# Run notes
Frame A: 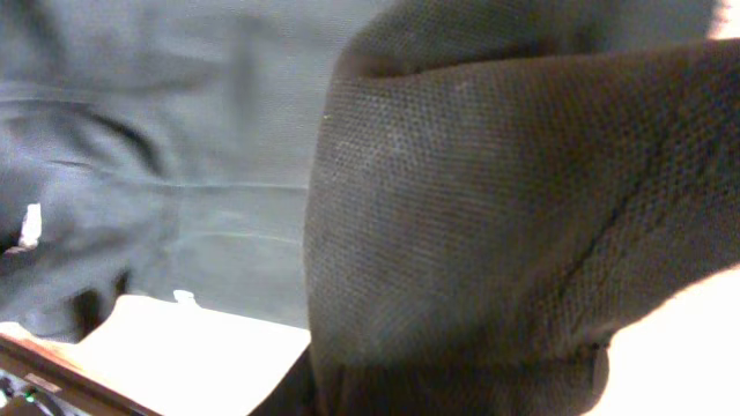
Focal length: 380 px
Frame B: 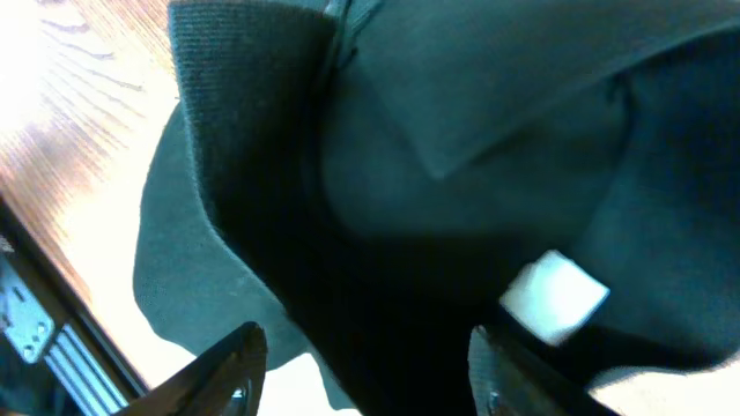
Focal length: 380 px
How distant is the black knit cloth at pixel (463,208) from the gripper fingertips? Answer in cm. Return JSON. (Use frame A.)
{"estimate_cm": 4.8}
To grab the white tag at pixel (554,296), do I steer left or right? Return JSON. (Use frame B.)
{"estimate": "right"}
